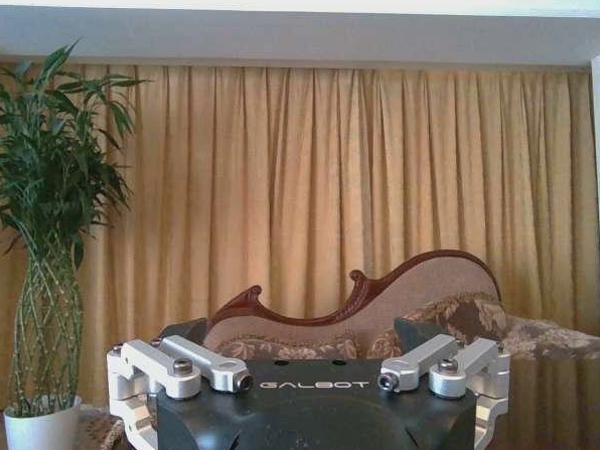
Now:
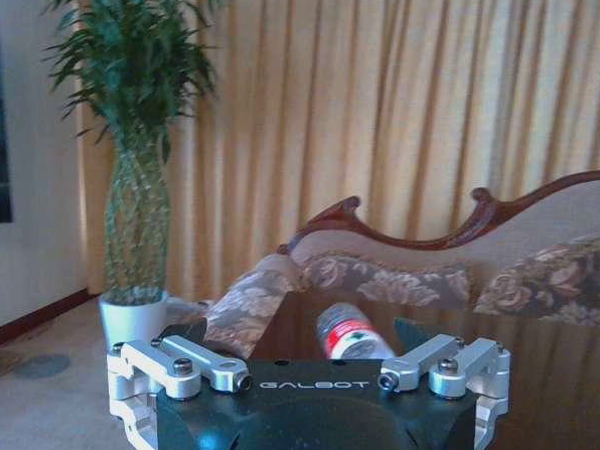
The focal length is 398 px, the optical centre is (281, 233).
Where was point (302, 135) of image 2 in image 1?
[207, 234]
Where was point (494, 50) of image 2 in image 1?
[353, 163]
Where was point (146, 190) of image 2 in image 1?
[59, 295]
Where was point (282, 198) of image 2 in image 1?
[192, 292]
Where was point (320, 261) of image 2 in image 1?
[230, 345]
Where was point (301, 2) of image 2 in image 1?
[199, 126]
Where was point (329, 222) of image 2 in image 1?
[236, 310]
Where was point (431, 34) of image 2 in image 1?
[305, 151]
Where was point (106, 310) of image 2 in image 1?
[11, 423]
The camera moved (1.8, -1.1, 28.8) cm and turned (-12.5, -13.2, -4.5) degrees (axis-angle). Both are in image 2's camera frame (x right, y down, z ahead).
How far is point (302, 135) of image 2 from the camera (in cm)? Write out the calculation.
Same point in image 1: (207, 234)
Lens distortion: small
Without the rotation = (207, 234) rotated by (12.5, 13.2, 4.5) degrees = (303, 144)
Disparity in y = 144 - 135 = 9 px, too small to triangulate
Depth ≈ 237.1 cm
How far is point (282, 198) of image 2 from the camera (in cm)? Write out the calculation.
Same point in image 1: (192, 292)
Lens distortion: small
Without the rotation = (192, 292) rotated by (12.5, 13.2, 4.5) degrees = (285, 201)
Disparity in x = 285 - 282 = 3 px, too small to triangulate
Depth ≈ 246.7 cm
